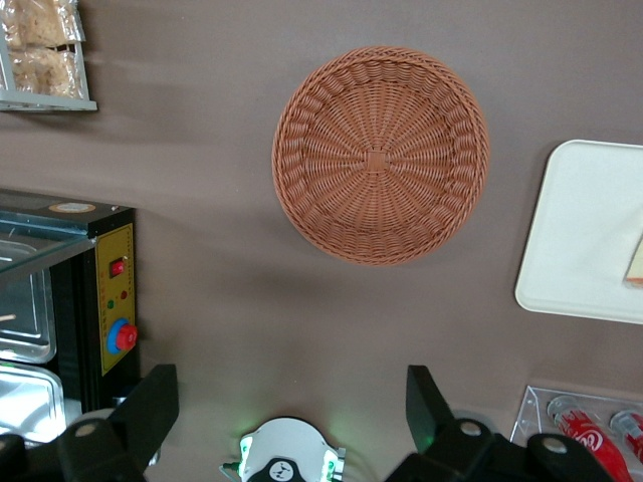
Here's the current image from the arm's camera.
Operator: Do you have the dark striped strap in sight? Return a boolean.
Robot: False
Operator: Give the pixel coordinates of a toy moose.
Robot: This photo doesn't show any toy moose.
Operator: I need to know: is the basket at (379,169) over 1 m from the camera? Return a boolean.
Robot: False
Operator: distance from camera to pixel (391,226)? Use m. Reply in plain English.
Robot: Depth: 0.593 m.
Operator: how far away is pixel (303,296) from the camera in this shot
Use m. Reply in plain English.
Robot: Approximately 0.655 m.
